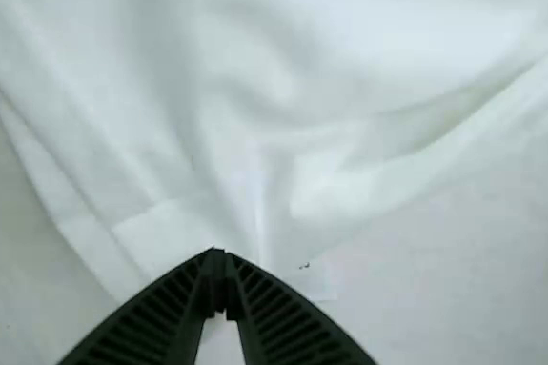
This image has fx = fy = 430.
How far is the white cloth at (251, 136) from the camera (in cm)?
14.1
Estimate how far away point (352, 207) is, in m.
0.150
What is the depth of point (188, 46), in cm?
13.1
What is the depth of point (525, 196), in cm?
15.0
